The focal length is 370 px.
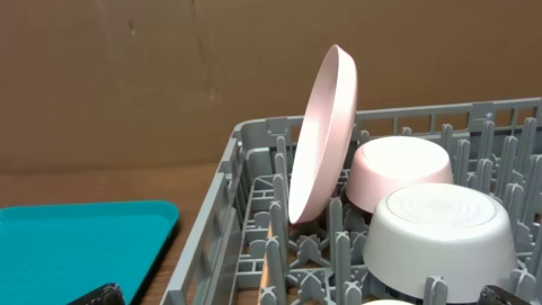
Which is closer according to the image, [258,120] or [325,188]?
[325,188]

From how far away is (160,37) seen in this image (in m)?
0.574

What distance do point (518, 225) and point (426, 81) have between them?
0.292 metres

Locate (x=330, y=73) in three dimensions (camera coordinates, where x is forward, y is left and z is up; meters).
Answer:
(0.391, -0.064, 0.084)

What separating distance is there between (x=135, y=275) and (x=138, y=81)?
1.083ft

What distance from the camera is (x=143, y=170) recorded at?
657 mm

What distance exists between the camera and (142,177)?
627 millimetres

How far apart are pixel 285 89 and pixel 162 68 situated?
19.5 centimetres

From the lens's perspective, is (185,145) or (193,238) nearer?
(193,238)

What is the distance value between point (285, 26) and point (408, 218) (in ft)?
1.260

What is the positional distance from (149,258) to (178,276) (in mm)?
203

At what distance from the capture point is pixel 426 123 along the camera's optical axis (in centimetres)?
48.9

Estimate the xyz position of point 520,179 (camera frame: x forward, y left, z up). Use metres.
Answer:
(0.419, -0.303, -0.032)

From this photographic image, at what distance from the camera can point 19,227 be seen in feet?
1.678

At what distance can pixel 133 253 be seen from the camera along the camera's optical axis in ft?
1.406

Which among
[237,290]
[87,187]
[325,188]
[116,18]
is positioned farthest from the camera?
[87,187]

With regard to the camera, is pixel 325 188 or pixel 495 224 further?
pixel 325 188

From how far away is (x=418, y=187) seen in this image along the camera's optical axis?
303 mm

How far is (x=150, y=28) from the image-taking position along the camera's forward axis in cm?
57.0

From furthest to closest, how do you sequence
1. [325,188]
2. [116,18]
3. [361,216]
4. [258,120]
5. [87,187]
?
1. [87,187]
2. [116,18]
3. [258,120]
4. [361,216]
5. [325,188]

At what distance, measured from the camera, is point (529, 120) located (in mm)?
437

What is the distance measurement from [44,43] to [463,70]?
0.648 metres

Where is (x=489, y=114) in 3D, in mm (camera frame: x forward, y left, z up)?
(475, -296, 52)
